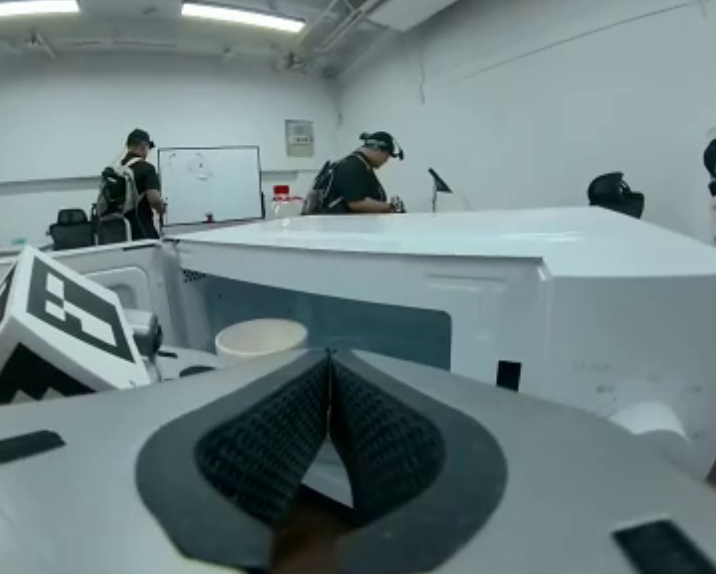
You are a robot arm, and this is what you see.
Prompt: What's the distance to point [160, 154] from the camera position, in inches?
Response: 109.5

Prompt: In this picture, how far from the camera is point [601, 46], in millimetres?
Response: 1369

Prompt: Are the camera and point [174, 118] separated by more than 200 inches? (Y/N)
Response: N.

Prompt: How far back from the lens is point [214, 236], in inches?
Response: 11.2

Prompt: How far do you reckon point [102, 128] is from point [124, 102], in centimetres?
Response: 43.0

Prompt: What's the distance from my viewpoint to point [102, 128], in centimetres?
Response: 258.0

